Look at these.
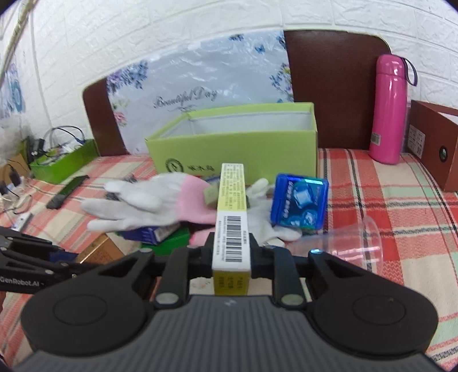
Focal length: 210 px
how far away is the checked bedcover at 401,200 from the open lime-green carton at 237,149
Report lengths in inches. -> Roughly 10.1 inches.
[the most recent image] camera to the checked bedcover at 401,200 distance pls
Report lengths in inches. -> Roughly 9.2 inches.
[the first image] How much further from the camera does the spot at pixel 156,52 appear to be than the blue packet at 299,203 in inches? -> Roughly 8.7 inches.
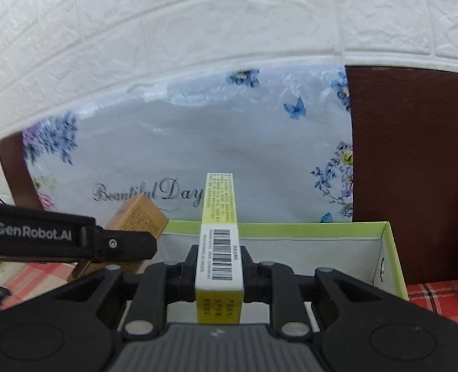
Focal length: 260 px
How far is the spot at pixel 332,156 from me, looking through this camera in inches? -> Roughly 9.3 inches.
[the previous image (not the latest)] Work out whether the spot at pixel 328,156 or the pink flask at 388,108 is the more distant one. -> The spot at pixel 328,156.
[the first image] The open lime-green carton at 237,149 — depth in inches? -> Roughly 11.9 inches.
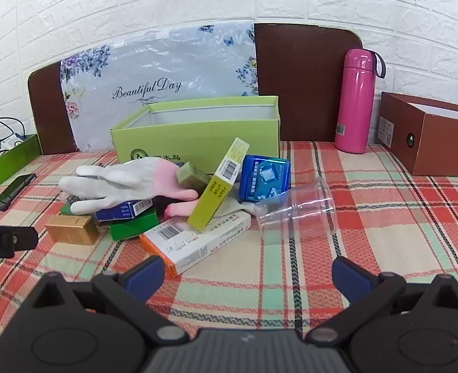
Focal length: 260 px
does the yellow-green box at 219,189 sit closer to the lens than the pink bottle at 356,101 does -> Yes.
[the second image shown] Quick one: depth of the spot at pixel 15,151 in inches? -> Roughly 15.2 inches.
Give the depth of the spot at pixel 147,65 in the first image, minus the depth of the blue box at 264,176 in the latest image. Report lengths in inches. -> 4.7 inches.
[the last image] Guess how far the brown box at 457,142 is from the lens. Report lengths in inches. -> Roughly 12.4 inches.
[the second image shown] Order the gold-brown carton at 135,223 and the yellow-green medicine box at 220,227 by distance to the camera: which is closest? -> The yellow-green medicine box.
